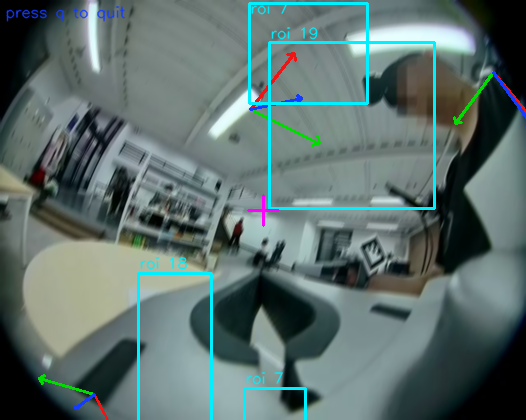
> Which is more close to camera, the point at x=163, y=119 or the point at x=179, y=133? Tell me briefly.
The point at x=163, y=119, by the look of it.
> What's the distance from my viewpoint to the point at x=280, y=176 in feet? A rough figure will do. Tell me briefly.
Close to 11 ft.
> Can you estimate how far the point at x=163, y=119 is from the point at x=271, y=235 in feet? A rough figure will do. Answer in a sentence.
The distance is about 19 ft.
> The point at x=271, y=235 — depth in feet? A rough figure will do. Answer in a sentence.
The camera is 20 ft from the point at x=271, y=235.
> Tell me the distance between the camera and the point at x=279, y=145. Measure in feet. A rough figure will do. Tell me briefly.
About 8 ft.
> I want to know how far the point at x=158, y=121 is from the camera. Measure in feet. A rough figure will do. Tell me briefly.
About 7 ft.
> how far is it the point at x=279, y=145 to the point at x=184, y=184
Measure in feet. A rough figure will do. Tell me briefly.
approx 8 ft
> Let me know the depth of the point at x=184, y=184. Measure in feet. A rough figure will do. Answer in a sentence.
The camera is 9 ft from the point at x=184, y=184.
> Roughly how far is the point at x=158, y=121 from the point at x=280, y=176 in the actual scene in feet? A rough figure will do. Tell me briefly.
Roughly 11 ft.
